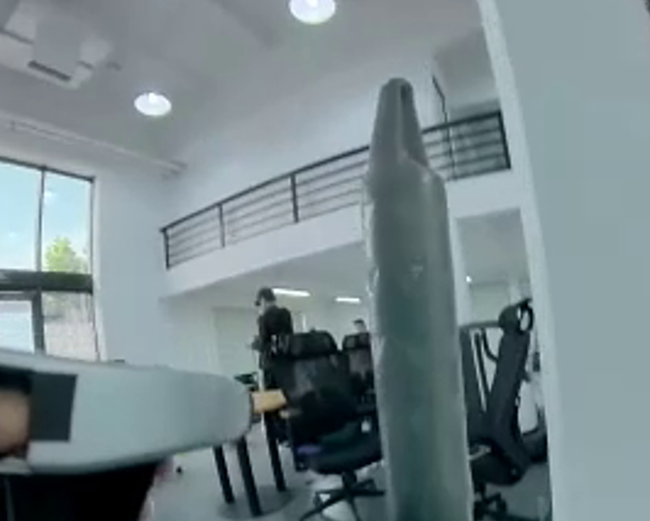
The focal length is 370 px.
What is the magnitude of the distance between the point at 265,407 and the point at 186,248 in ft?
18.147

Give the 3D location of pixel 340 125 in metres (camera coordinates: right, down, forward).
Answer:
(0.184, -2.047, 5.701)

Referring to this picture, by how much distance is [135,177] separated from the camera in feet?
24.025

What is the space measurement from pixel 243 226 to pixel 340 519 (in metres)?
5.211

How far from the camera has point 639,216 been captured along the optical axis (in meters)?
0.155

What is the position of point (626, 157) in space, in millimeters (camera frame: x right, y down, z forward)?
(162, -67, 163)

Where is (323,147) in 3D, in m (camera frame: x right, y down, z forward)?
(-0.055, -1.722, 5.806)

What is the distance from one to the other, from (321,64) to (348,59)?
0.466 m

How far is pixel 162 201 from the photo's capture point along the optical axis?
7.736 m

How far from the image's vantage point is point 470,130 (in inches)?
182.90

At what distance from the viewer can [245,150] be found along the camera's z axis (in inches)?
263.72

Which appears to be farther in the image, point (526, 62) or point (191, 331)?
point (191, 331)

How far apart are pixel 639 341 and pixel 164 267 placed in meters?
8.010

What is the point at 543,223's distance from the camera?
186 mm

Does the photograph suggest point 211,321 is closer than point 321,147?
No

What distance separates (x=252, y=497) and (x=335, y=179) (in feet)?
14.355

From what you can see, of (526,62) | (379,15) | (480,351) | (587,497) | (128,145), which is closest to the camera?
(587,497)

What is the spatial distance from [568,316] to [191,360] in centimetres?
797.1

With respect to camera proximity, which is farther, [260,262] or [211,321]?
[211,321]

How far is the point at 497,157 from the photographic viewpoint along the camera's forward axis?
4.383 m

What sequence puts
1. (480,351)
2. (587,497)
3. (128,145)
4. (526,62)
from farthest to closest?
(128,145) > (480,351) > (526,62) > (587,497)

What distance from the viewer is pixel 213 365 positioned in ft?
25.517

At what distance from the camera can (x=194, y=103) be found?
7.334 m
